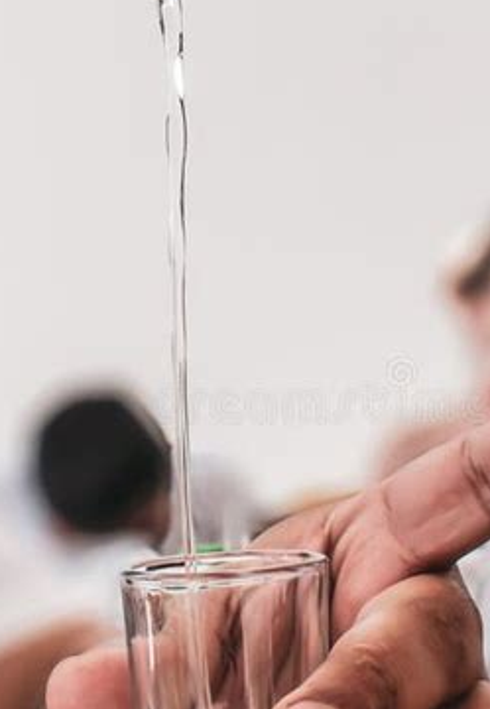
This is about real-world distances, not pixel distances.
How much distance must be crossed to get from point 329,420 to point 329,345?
1043mm

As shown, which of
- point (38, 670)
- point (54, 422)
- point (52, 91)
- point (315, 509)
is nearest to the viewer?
point (315, 509)

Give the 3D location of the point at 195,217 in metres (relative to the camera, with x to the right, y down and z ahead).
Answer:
(-0.02, -0.07, 0.75)

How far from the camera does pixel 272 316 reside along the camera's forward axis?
1.33 metres

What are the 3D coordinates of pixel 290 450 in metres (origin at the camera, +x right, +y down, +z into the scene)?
(0.04, 0.09, 1.42)

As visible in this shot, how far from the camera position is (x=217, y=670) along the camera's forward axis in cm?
40

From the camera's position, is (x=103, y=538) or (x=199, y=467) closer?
(x=199, y=467)

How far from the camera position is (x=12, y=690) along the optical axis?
114 centimetres

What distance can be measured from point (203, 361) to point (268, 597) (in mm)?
240

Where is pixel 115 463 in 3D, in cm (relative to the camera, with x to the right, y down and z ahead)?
(-12, 10, 144)

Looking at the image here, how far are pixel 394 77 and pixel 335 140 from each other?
0.40m

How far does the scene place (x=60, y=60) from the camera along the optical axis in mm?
3215

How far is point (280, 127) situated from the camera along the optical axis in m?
2.06

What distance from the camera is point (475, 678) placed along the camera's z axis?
0.47 metres

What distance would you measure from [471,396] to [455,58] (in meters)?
2.69

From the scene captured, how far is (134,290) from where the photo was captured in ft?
10.8

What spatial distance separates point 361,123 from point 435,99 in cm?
31

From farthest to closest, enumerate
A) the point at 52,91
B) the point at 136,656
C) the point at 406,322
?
1. the point at 52,91
2. the point at 406,322
3. the point at 136,656

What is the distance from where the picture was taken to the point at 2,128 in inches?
136

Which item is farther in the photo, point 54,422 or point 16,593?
point 54,422

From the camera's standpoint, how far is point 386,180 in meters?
2.94

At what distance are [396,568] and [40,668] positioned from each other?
0.59m

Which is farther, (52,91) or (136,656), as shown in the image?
(52,91)
